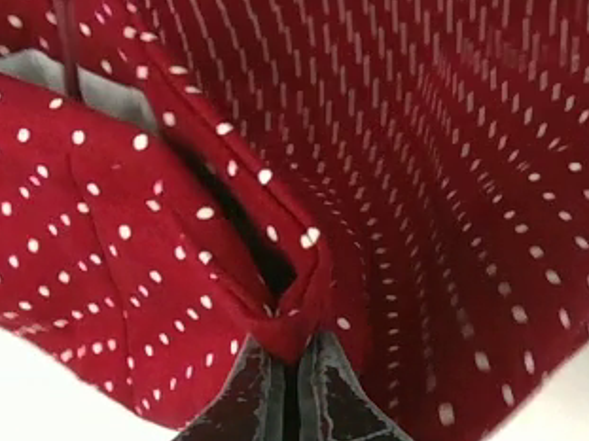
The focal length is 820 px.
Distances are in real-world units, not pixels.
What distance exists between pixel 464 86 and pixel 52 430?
0.282 meters

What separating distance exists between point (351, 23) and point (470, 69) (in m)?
0.054

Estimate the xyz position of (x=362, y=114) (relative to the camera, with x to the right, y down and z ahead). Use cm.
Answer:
(2.9, -4.4, 34.6)

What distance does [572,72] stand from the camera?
318mm

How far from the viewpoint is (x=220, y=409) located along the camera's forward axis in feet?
0.333

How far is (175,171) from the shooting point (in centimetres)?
19.5

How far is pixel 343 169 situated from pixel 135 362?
134mm

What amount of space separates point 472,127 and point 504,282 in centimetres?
9.2

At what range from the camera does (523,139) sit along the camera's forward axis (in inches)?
11.90

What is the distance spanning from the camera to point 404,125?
33.7 centimetres

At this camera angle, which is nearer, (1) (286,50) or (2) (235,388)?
(2) (235,388)

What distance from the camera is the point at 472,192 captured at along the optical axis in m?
0.291

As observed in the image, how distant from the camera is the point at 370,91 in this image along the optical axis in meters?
0.348

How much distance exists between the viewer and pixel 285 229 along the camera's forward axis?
0.165 m

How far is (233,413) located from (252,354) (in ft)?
0.082

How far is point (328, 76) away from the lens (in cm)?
35.1

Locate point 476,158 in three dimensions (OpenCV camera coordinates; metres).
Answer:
(0.068, -0.023, 0.306)

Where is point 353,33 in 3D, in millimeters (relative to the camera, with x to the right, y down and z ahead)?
(25, -79, 349)

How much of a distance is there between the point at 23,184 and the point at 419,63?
17.4 cm
